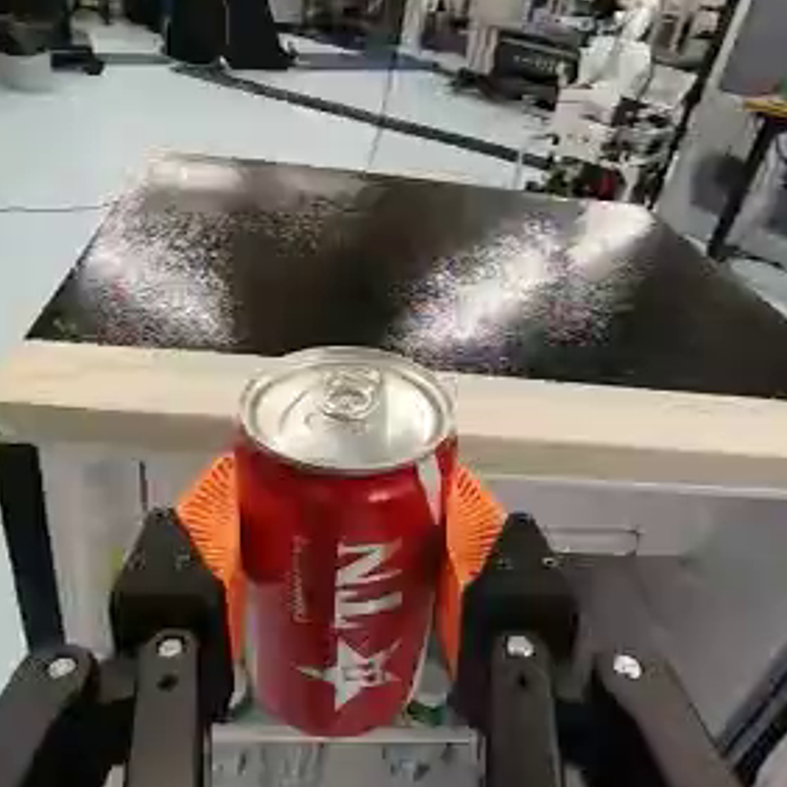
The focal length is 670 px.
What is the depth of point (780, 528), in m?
0.400
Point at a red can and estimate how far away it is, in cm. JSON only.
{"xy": [369, 576], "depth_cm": 17.5}
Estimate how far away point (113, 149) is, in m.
3.224
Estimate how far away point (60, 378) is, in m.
0.304
